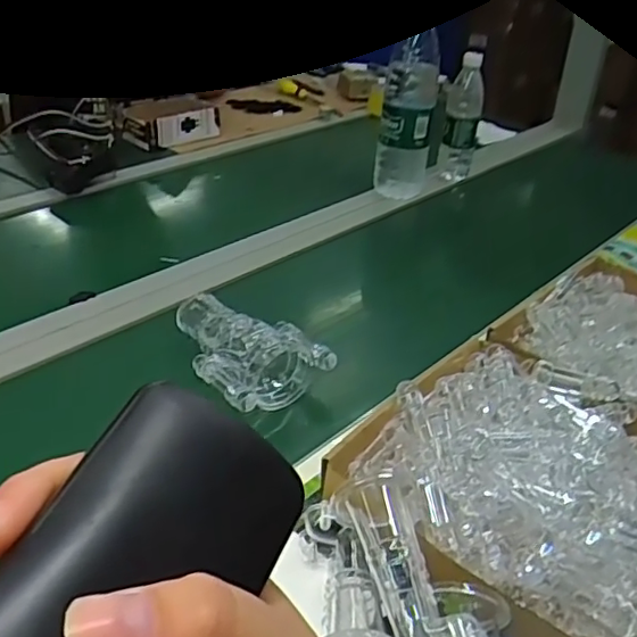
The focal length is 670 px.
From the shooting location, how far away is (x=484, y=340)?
75.2cm

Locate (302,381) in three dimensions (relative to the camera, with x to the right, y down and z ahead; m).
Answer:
(-0.018, 0.069, 0.732)

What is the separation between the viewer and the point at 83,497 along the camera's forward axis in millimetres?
154

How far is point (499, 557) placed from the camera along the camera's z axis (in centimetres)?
51.8

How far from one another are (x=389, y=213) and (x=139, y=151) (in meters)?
0.517

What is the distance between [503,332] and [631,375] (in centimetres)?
14.6

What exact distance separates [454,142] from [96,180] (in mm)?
669

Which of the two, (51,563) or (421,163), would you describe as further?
(421,163)

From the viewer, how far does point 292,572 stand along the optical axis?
1.776 ft

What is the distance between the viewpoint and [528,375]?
679mm

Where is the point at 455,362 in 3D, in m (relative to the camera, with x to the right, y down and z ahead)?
(0.146, 0.047, 0.713)

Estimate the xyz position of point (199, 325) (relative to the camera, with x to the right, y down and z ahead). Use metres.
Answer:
(-0.136, 0.008, 0.767)

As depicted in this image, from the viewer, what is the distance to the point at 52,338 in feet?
2.559

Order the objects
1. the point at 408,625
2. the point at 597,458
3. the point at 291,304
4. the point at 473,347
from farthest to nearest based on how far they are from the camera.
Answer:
the point at 291,304 > the point at 473,347 > the point at 597,458 > the point at 408,625

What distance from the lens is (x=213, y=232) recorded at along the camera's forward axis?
1732mm

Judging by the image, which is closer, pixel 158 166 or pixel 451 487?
pixel 451 487

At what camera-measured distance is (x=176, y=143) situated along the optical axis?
4.470 ft

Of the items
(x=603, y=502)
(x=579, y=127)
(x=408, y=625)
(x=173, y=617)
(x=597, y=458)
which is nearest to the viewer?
(x=173, y=617)

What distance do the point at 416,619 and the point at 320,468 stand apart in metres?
0.173

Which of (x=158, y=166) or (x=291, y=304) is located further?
(x=158, y=166)

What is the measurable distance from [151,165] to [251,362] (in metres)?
0.764

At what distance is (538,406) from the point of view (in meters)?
0.613

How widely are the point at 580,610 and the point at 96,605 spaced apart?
1.393ft
